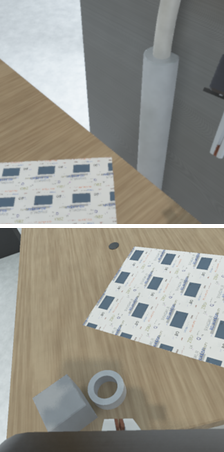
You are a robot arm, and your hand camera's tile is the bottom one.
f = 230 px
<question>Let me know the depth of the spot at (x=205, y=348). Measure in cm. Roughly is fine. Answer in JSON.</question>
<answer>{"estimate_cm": 32}</answer>
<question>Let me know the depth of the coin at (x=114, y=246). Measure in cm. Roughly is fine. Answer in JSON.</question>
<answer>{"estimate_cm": 49}</answer>
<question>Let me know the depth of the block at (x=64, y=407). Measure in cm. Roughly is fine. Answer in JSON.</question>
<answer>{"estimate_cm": 26}</answer>
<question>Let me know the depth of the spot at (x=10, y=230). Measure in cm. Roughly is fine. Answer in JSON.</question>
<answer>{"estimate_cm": 210}</answer>
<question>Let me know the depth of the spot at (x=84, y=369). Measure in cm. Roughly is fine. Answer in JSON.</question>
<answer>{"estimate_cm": 34}</answer>
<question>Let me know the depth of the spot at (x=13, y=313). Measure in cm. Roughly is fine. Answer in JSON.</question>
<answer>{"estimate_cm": 178}</answer>
